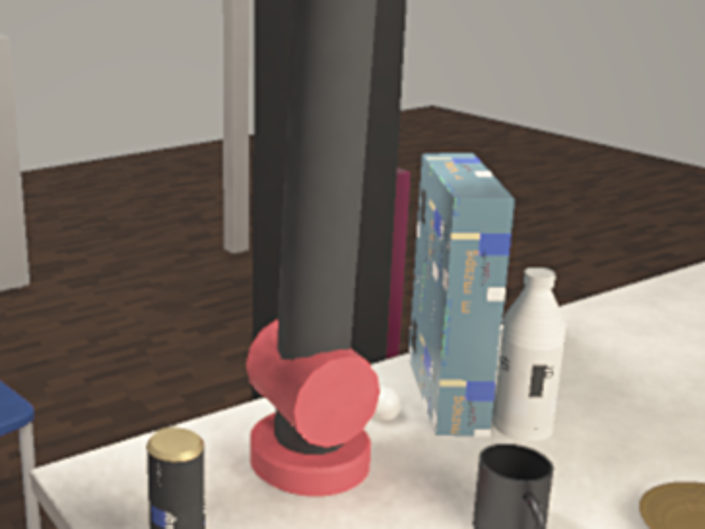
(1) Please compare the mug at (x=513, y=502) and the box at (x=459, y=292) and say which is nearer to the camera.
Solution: the mug
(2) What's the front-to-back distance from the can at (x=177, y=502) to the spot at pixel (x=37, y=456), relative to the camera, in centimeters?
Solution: roughly 172 centimetres
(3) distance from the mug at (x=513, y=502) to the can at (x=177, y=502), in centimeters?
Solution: roughly 32 centimetres
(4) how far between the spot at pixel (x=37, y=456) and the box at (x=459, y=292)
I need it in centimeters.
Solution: roughly 186 centimetres
